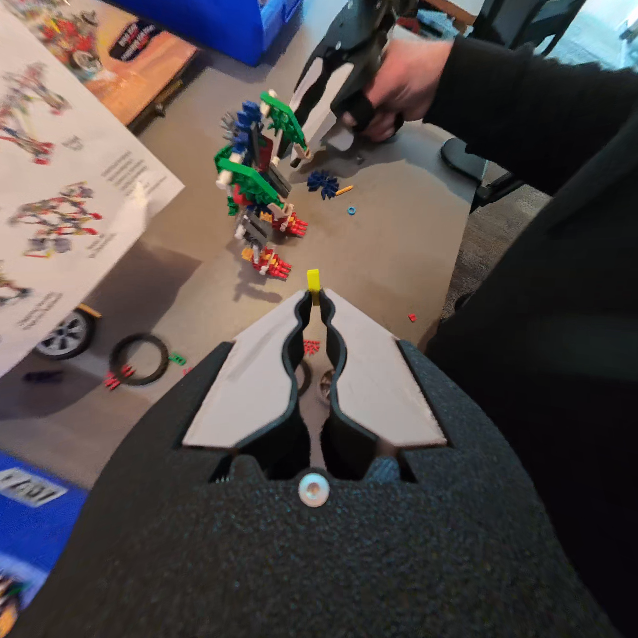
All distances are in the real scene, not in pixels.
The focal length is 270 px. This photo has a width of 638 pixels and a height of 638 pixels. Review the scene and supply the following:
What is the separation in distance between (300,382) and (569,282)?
21.5 cm

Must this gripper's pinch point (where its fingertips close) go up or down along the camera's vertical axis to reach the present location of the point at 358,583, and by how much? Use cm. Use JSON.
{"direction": "down", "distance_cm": 5.5}

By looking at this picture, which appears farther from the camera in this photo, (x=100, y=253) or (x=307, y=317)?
(x=100, y=253)

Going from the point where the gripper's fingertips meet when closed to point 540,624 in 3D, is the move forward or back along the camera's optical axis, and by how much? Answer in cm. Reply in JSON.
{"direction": "back", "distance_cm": 11.5}

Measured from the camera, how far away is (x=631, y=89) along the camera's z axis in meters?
0.244

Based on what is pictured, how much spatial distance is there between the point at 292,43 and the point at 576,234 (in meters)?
0.437

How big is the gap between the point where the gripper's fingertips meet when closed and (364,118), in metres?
0.234

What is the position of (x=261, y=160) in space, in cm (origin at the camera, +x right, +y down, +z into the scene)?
(-4.4, -12.0, 20.2)

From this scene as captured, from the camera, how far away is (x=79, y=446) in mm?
214

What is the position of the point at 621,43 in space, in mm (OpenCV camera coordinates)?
(2798, -2546, 2475)

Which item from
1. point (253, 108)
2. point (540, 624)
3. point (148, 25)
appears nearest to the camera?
point (540, 624)

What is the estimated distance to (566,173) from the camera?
0.288 metres

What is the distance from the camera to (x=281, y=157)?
323 millimetres

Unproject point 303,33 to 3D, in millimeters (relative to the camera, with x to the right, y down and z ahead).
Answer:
(-22, -410, 384)

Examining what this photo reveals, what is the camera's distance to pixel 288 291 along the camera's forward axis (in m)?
0.281

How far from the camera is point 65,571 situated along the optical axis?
45 mm

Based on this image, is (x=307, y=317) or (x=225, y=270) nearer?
(x=307, y=317)

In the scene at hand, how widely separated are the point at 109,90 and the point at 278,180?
22.2cm

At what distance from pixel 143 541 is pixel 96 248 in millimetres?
184

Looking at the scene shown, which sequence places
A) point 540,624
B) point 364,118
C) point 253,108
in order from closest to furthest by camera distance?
point 540,624
point 253,108
point 364,118

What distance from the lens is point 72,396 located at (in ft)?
0.727

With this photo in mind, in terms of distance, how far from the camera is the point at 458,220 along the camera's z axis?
1.142ft

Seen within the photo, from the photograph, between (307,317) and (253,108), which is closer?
(307,317)

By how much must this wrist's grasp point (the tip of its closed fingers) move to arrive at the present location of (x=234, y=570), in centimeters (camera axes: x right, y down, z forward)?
(-1.3, 5.5, -11.0)

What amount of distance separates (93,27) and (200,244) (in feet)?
0.950

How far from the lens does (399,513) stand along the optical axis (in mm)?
48

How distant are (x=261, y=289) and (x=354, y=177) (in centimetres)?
19.0
